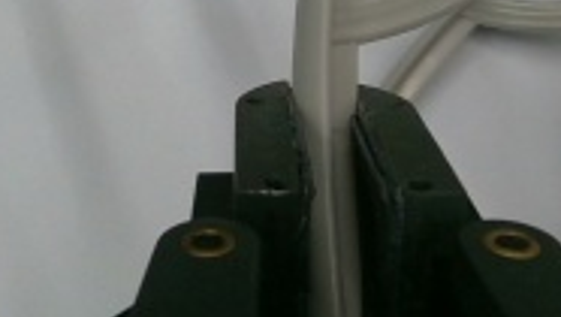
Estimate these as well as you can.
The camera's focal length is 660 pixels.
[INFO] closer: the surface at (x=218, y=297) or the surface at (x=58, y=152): The surface at (x=218, y=297).
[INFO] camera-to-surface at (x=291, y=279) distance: 8 cm.
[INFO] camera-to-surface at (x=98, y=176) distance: 20 cm.
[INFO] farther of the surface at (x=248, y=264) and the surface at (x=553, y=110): The surface at (x=553, y=110).
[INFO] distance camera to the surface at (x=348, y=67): 10 cm.
